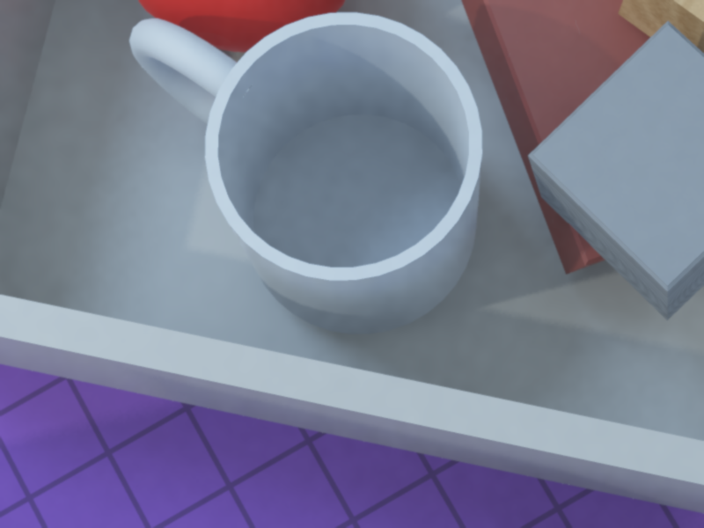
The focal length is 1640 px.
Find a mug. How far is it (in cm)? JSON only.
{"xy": [335, 161], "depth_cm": 46.1}
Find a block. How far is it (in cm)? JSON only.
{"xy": [637, 170], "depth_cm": 37.4}
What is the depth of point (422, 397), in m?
0.378
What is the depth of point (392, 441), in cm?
43.3
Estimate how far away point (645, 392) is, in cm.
44.7
